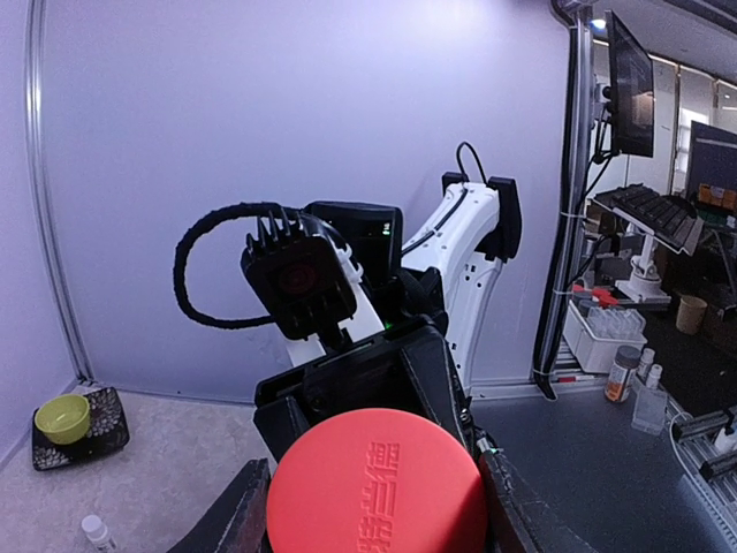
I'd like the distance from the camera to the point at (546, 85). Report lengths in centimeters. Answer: 58.9
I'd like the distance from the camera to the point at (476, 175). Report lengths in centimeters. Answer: 64.5
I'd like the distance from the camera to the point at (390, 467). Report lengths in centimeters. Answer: 8.1
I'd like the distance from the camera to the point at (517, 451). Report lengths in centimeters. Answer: 59.7
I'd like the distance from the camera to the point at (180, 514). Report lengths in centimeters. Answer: 46.5
